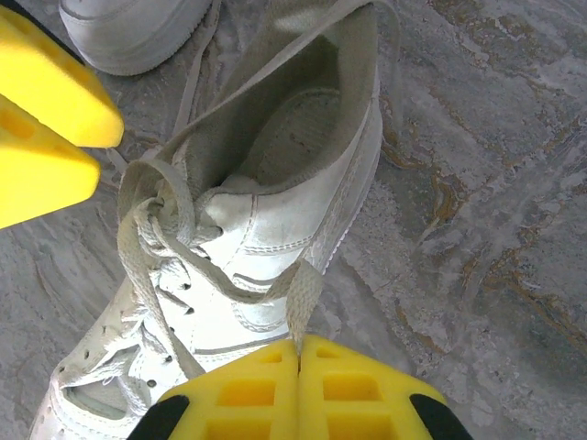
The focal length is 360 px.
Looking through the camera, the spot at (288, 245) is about 5.8 inches away.
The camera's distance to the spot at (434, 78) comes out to 9.6 inches.
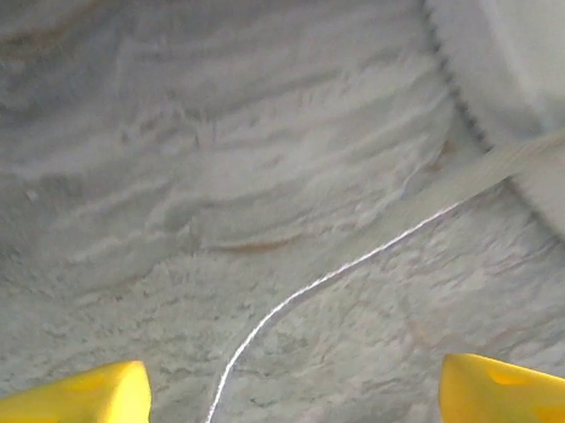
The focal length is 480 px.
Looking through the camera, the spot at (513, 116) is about 4.7 inches away.
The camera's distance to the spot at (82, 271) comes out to 4.9 inches.
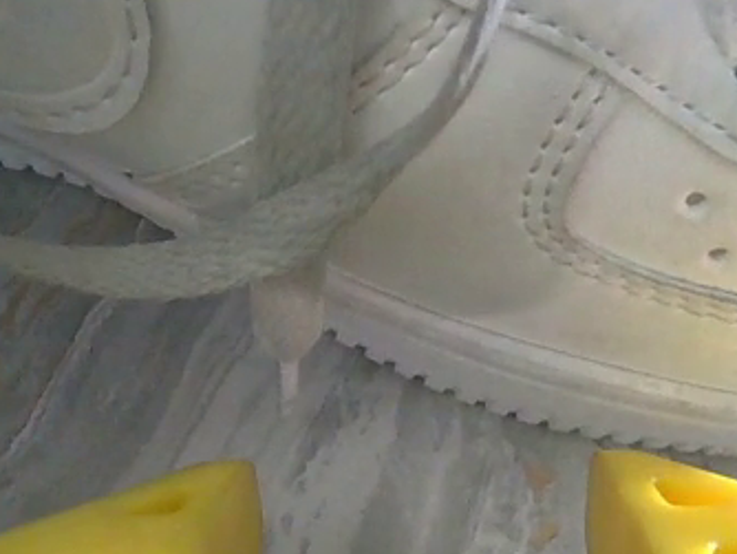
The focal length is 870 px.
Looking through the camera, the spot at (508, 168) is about 3.2 inches away.
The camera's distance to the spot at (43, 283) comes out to 5.1 inches.
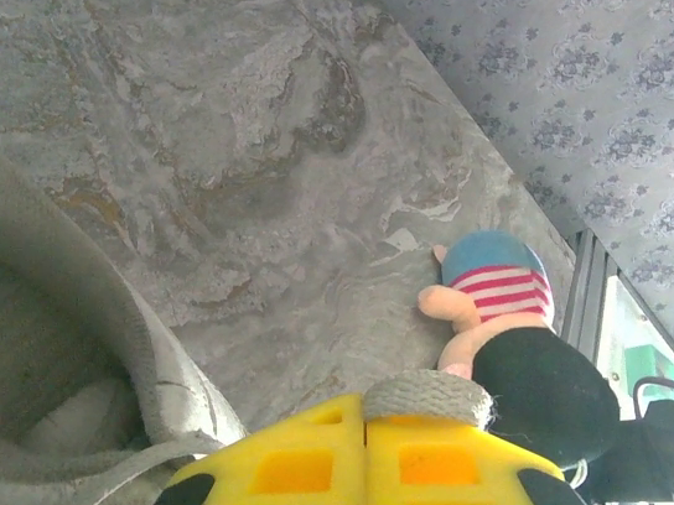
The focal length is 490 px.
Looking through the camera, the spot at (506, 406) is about 11.2 inches away.
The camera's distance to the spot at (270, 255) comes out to 11.9 inches.
